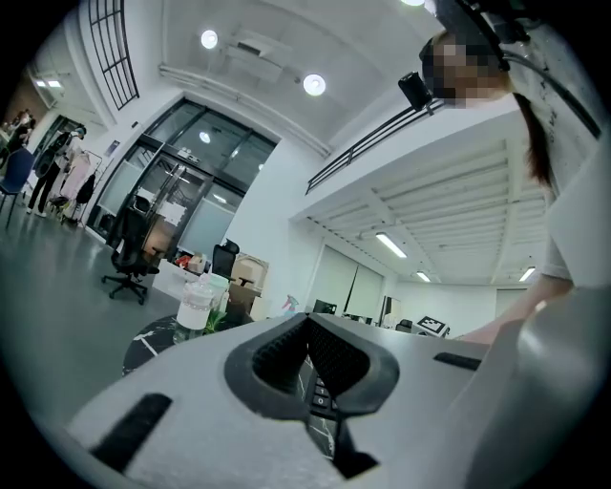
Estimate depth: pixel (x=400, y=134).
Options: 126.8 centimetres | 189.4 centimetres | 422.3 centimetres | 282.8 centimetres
126.8 centimetres
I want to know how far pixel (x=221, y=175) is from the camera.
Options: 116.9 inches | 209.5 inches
116.9 inches
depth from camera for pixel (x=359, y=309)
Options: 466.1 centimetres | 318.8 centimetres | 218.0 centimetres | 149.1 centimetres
466.1 centimetres
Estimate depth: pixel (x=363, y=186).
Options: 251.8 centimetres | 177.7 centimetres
177.7 centimetres
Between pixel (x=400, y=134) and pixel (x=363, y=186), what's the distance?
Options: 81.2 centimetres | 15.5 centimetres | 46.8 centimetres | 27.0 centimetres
81.2 centimetres
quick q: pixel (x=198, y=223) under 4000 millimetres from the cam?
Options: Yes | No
Yes
